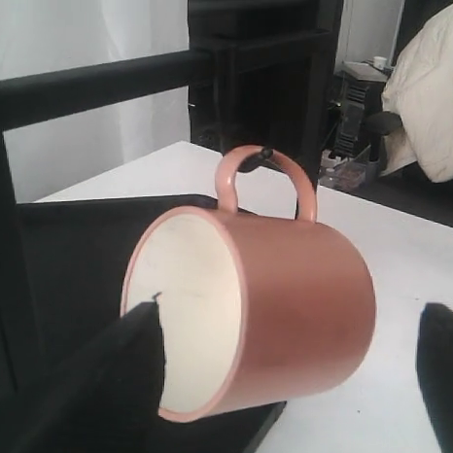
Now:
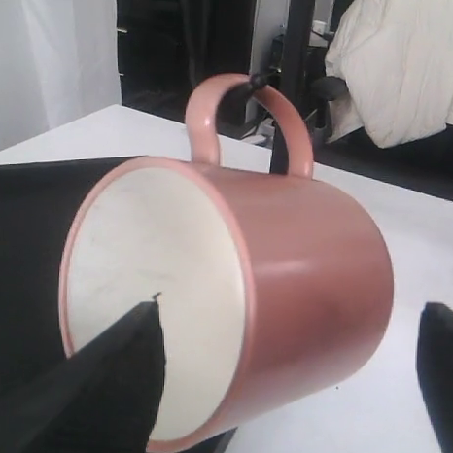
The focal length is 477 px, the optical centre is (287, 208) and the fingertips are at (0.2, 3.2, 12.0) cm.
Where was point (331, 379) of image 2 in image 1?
[320, 386]
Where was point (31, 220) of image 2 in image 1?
[104, 246]
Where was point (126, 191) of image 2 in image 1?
[171, 229]
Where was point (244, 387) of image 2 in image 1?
[240, 378]
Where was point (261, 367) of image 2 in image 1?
[253, 365]
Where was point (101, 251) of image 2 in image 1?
[152, 273]
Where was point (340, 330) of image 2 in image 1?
[322, 343]
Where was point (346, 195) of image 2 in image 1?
[341, 236]
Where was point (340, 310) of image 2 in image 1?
[323, 327]
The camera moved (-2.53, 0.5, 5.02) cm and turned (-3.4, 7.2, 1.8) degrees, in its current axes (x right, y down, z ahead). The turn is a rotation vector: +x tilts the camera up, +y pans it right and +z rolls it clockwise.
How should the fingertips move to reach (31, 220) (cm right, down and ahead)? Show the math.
Same point in image 1: (104, 246)
Lens distortion: small
Without the rotation = (104, 246) rotated by (3.4, -7.2, -1.8) degrees = (33, 226)
Disparity in y = 226 - 220 = 6 px, too small to triangulate
Depth by eye ≈ 30.0 cm
Right of the camera ≈ -15.9 cm
Down from the camera ≈ 0.8 cm
From the fingertips = (right, down, depth) - fingertips = (-15.9, 0.8, 30.0) - (0.2, 3.2, 12.0) = (-16.1, -2.4, 18.0) cm
Would closing now pinch that exact spot? no
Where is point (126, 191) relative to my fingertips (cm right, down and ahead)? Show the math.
Same point in image 1: (171, 229)
Lens distortion: small
Without the rotation = (171, 229) rotated by (3.4, -7.2, -1.8) degrees = (106, 206)
Disparity in x = 106 - 126 = -20 px
Pixels from centre = 106 - 287 = -181 px
Depth = (focal length × move right - pixels from centre × move ahead) / disparity = (477 × (-2.53) - (-181) × 5.02) / (-20) = (-1206.81 - (-908.62)) / (-20) = -298.19 / (-20) = 14.9 cm
Right of the camera = (x - centre x) × depth / focal length = (126 - 287) × 14.9 / 477 = -5.0 cm
Down from the camera = (y - centre y) × depth / focal length = (191 - 208) × 14.9 / 477 = -0.5 cm
From the fingertips = (right, down, depth) - fingertips = (-5.0, -0.5, 14.9) - (0.2, 3.2, 12.0) = (-5.2, -3.7, 2.9) cm
Would closing now pinch that exact spot? no
